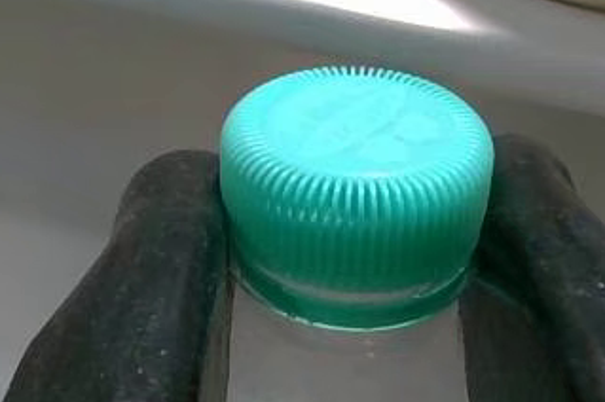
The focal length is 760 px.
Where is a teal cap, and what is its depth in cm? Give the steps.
Location: (355, 188)
Edges: (222, 198), (488, 198)
Apparent span = 488 - 222 = 266 px
Actual span ≈ 2.8 cm
Distance = focal length · actual span / apparent span = 760 · 2.8 / 266 = 8.0 cm
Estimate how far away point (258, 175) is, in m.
0.08
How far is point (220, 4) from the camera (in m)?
0.13
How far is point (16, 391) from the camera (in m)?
0.06
